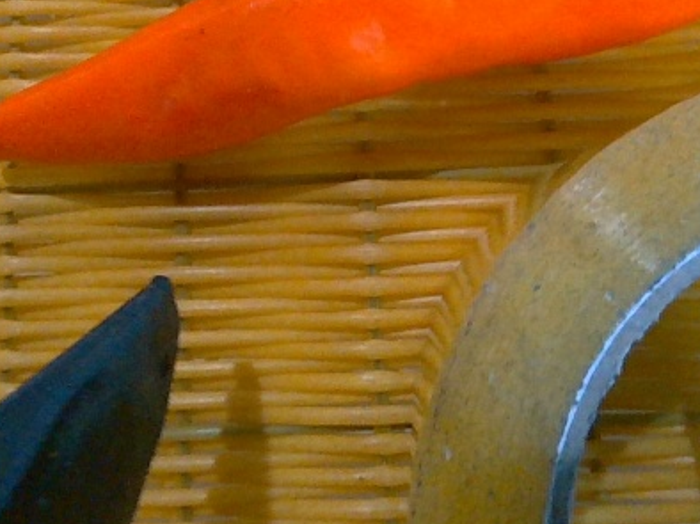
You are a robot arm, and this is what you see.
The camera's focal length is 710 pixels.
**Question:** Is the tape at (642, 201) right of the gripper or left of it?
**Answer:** right

